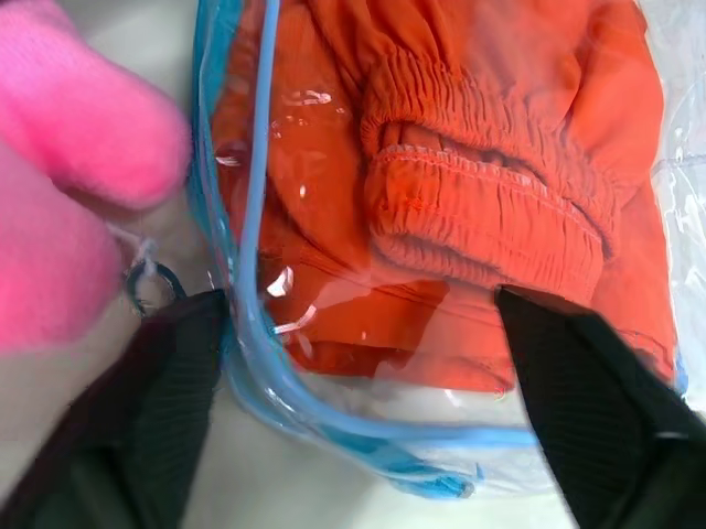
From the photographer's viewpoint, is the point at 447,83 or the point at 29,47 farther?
the point at 447,83

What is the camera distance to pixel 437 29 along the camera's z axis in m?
0.120

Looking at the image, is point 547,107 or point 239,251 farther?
point 547,107

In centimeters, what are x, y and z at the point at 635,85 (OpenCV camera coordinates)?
(9.0, -5.5, 13.4)

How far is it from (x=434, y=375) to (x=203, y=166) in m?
0.078

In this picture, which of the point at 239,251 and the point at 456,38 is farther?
the point at 456,38

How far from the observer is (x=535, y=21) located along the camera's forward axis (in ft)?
0.456

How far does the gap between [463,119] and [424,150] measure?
1.6cm

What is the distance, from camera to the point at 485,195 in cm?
10.9

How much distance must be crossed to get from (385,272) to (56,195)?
0.236ft

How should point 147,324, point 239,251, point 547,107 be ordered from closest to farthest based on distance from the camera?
point 147,324 → point 239,251 → point 547,107

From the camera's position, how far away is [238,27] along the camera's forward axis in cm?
11.7

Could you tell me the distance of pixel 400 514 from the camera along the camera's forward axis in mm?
124

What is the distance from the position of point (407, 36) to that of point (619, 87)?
0.069 meters

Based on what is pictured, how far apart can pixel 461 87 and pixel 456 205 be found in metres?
0.036

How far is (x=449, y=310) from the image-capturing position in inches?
4.42

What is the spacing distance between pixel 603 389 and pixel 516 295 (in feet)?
0.092

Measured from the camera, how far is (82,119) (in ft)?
0.286

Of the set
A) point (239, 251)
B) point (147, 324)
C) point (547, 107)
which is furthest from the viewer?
point (547, 107)

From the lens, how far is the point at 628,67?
133 mm

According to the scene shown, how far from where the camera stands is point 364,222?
0.106 m

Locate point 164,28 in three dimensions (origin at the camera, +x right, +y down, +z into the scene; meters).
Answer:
(-0.056, -0.073, 0.134)

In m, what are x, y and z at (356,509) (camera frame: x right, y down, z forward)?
(0.003, 0.069, 0.121)
